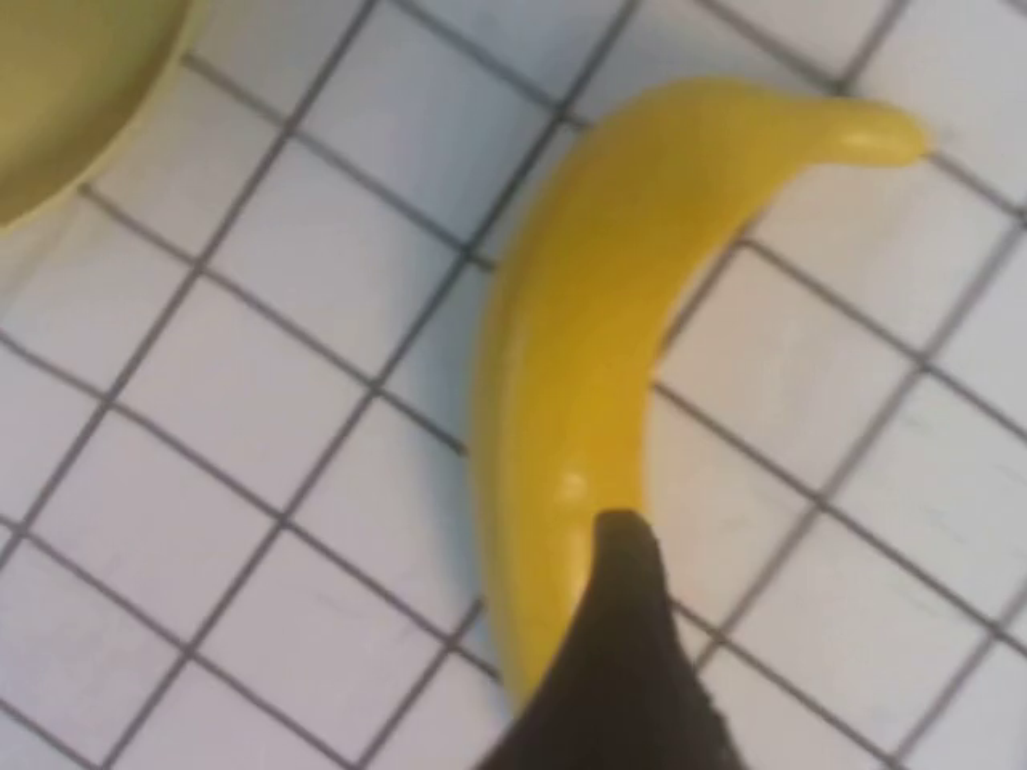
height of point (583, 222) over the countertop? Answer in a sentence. It's 0.037 metres up.
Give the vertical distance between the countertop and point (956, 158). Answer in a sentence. Its height is 0.000 metres.
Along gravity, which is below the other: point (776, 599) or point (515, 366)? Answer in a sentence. It's point (776, 599).
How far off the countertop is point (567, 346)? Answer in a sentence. It's 0.037 metres up.
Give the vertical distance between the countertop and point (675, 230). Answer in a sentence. It's 0.037 metres up.
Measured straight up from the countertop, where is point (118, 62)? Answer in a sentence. It's 0.019 metres up.
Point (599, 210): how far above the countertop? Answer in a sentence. Its height is 0.037 metres.
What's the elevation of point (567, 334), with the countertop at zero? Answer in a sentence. It's 0.037 metres up.
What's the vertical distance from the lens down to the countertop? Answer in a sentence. It's 0.242 metres up.
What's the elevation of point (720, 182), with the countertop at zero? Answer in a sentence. It's 0.039 metres up.
